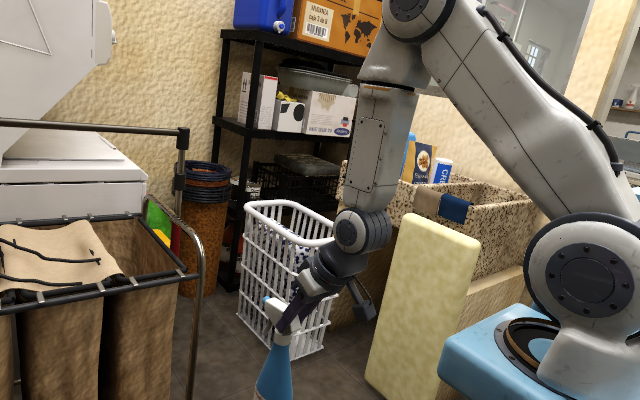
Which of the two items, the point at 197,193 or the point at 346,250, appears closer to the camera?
the point at 346,250

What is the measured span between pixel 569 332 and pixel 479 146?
1826mm

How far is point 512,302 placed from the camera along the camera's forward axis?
1.840 m

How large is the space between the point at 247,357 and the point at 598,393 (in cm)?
166.6

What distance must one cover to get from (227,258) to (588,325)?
227.4 cm

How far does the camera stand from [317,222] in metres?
1.960

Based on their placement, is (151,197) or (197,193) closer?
(151,197)

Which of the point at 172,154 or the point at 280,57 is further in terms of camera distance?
the point at 280,57

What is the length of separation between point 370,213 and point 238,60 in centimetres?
202.8

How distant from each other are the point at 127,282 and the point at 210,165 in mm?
1313

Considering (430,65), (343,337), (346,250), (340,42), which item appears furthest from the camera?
(340,42)

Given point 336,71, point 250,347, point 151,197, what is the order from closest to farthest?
point 151,197 < point 250,347 < point 336,71

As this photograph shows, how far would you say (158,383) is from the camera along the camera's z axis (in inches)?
43.14

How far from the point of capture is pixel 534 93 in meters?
0.365

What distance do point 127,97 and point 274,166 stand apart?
0.954 meters

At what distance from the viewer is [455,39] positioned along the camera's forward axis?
0.415 m

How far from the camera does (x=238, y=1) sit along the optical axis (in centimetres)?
204.4

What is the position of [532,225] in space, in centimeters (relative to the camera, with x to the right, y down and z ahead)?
(97.1, 11.6, 181.6)

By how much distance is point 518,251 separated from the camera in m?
1.807

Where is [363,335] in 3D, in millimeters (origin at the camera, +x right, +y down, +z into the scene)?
(231, 720, 2111)

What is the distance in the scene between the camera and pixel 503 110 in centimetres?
38.5

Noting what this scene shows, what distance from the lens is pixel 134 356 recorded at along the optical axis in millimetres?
1015

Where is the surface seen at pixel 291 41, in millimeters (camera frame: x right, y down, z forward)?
(-145, -804, 2015)
